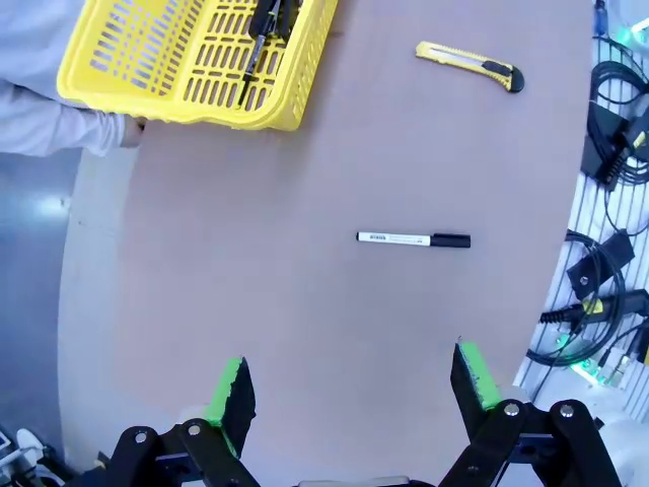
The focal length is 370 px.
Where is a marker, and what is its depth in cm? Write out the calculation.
Pixel: (453, 240)
Opposite edges: (356, 235), (469, 241)
Size in the image = √((469 − 356)² + (241 − 235)²) = 113 px
Physical size ≈ 13.6 cm
Distance = focal length × physical size ÷ size in the image = 370 × 13.6 ÷ 113 = 44.5 cm
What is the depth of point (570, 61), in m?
0.376
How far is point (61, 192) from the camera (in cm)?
153.0
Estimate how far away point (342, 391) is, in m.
0.457
